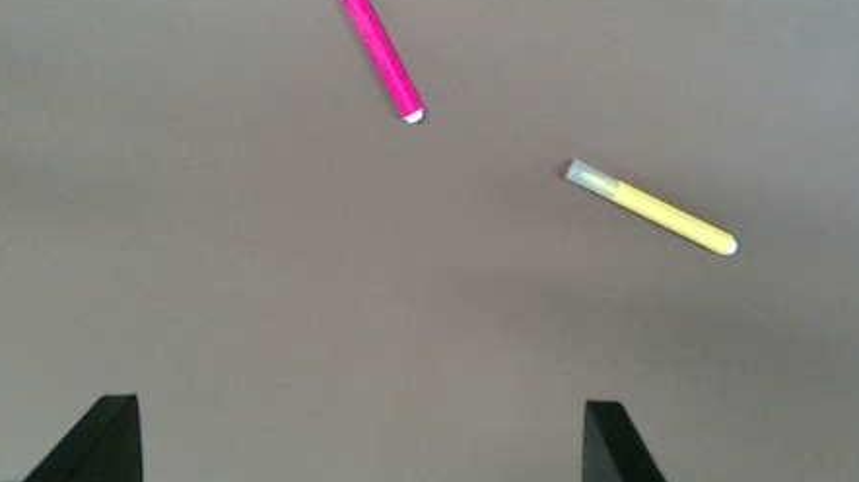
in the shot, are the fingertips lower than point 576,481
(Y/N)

N

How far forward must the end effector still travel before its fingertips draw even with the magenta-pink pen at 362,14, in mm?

360 mm

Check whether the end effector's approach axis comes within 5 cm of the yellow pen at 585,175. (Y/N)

N

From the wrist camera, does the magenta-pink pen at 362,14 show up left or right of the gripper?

left

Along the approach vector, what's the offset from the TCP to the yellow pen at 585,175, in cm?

36.5 cm

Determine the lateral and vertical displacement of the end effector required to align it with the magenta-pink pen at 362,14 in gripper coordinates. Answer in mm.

left: 25 mm, up: 107 mm

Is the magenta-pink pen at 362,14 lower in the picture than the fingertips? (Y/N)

N

